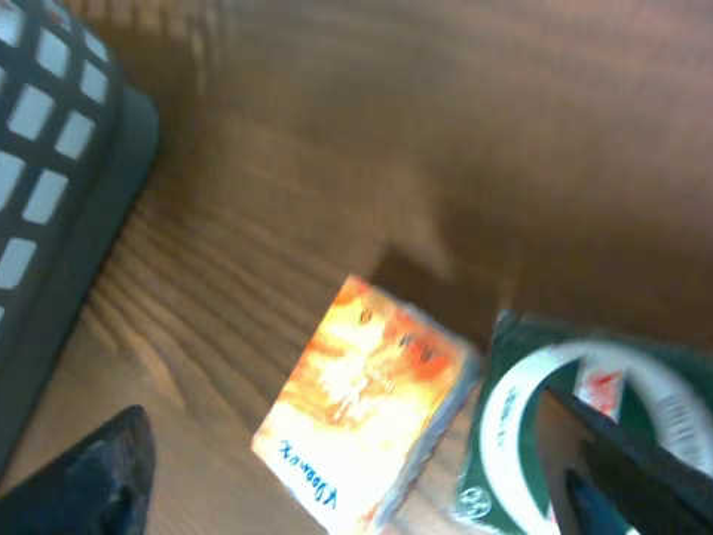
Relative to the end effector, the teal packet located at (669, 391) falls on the right.
